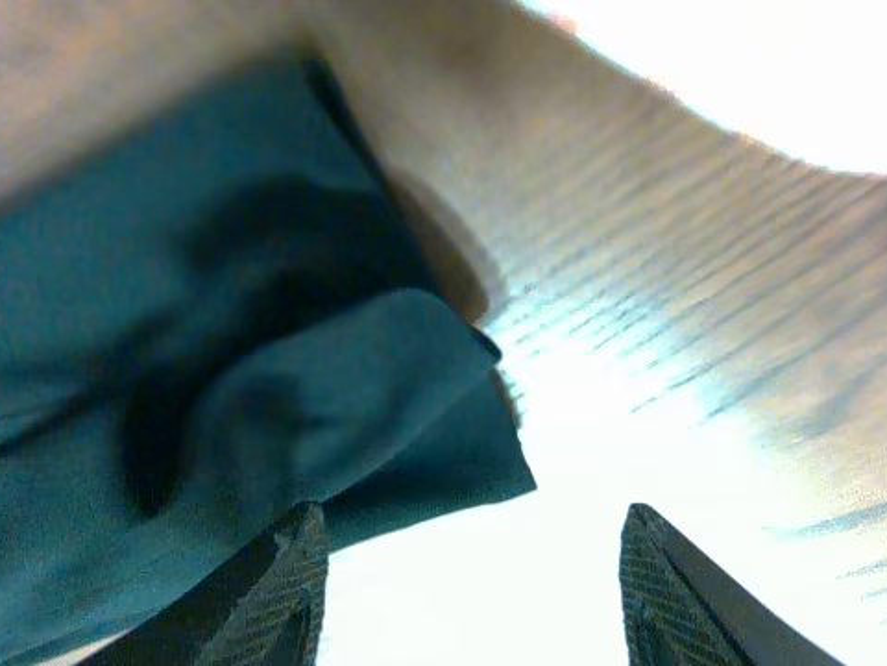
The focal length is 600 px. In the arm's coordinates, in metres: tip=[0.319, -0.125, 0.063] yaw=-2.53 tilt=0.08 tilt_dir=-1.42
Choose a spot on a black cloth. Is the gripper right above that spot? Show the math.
Black cloth: pixel (187, 361)
Where the gripper would land: (467, 370)
Gap right in the picture ≈ -0.078 m
Gap up in the picture ≈ -0.001 m
Picture right, in the arm's axes = (cos(yaw), sin(yaw)) = (cos(-2.53), sin(-2.53)) = (-0.819, -0.574)
Picture up, in the arm's axes = (-sin(yaw), cos(yaw)) = (0.574, -0.819)
Move = gap right * picture right + gap up * picture up = -0.078 * (-0.819, -0.574) + (-0.001) * (0.574, -0.819) = (0.063, 0.046) m
Target = tip + move = (0.319, -0.125) + (0.063, 0.046) = (0.382, -0.079) m
Distance to move = sqrt(0.063^2 + 0.046^2) = 0.078 m
Lined up (within 0.02 m)? 0.078 >= 0.02, so no
